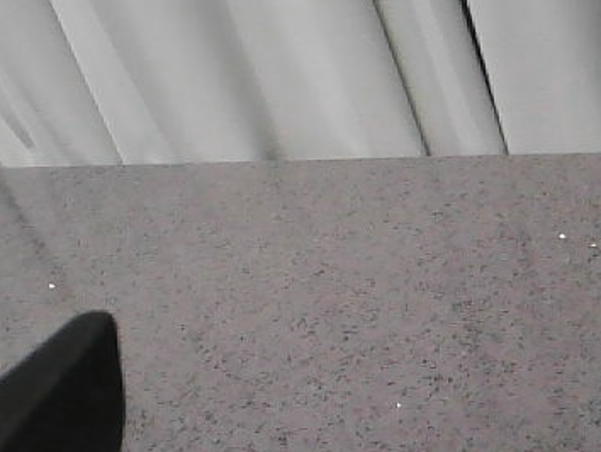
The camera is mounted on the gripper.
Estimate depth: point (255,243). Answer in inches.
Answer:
Approximately 27.6 inches.
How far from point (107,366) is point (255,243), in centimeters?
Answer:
That's roughly 59.2 centimeters.
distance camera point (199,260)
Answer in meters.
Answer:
I'd estimate 0.708 meters.
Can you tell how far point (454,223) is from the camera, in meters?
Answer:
0.624 meters from the camera.
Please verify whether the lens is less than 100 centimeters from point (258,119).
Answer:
yep
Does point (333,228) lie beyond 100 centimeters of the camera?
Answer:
nope
